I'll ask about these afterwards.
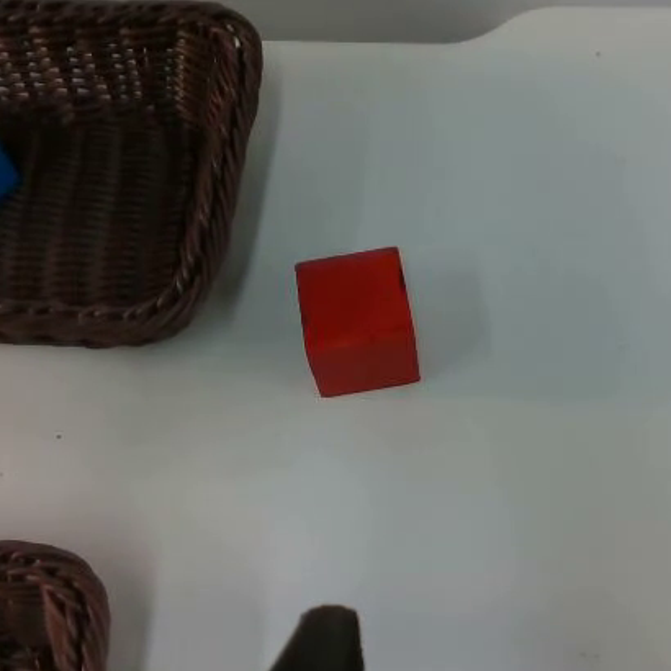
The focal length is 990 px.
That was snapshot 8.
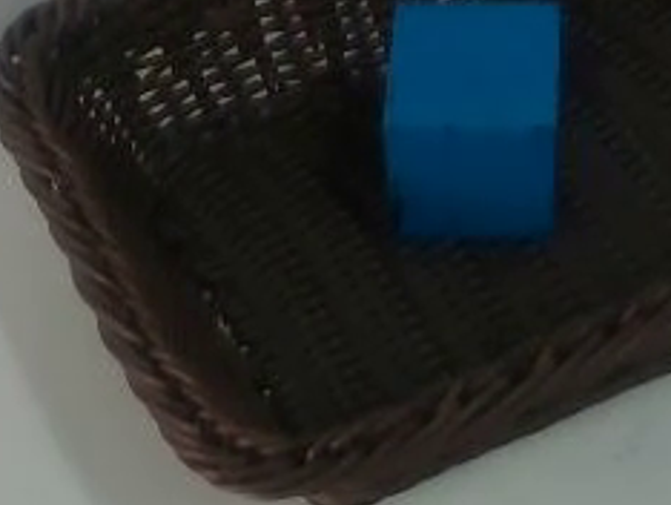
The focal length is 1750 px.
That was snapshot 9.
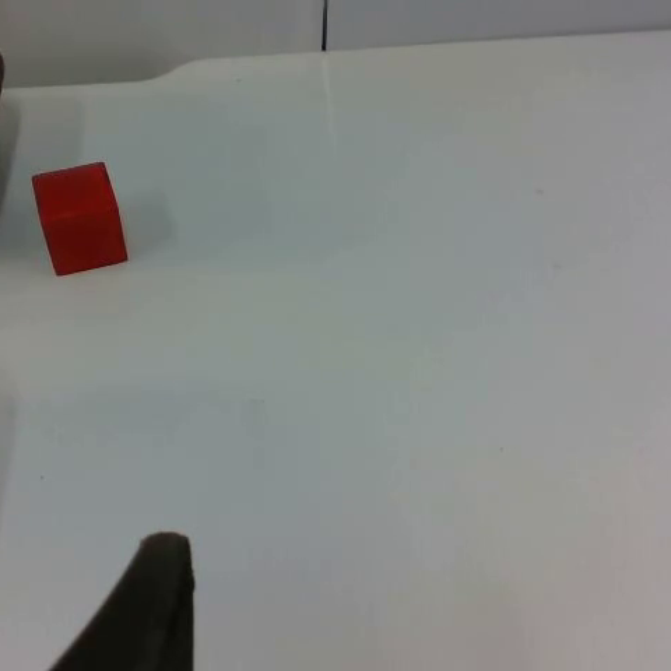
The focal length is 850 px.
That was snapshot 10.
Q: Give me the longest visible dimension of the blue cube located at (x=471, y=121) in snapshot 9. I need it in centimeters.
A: 6.9
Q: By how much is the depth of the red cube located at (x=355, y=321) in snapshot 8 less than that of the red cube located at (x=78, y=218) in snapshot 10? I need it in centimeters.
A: 9.1
